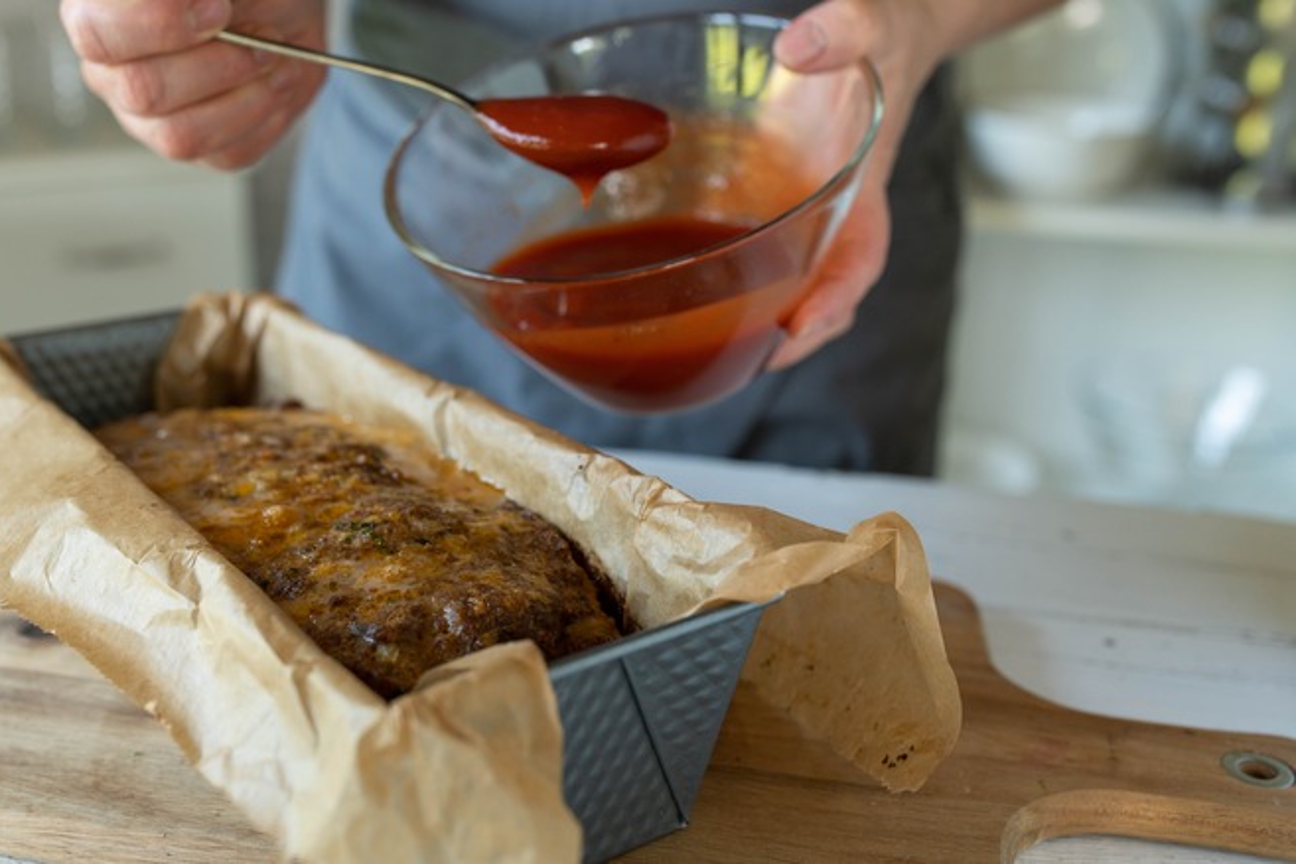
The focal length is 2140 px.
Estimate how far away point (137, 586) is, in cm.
60.3
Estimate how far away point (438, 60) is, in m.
0.88
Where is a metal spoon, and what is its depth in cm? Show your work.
Pixel: (529, 121)
Edges: (217, 34), (663, 148)
Apparent size = sqrt((663 - 217)^2 + (148 - 34)^2) = 460 px
Real size: about 14.6 cm
Depth = focal length * real size / apparent size = 2140 * 14.6 / 460 = 67.9 cm
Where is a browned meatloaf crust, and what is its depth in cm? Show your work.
Pixel: (369, 539)
Edges: (101, 429), (614, 638)
Apparent size = sqrt((614 - 101)^2 + (638 - 429)^2) = 554 px
Real size: about 16.7 cm
Depth = focal length * real size / apparent size = 2140 * 16.7 / 554 = 64.5 cm
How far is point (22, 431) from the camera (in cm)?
70.1
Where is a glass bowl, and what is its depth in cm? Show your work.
Pixel: (653, 219)
Edges: (432, 271), (874, 133)
Apparent size = sqrt((874 - 432)^2 + (271 - 133)^2) = 463 px
Real size: about 15.7 cm
Depth = focal length * real size / apparent size = 2140 * 15.7 / 463 = 72.6 cm
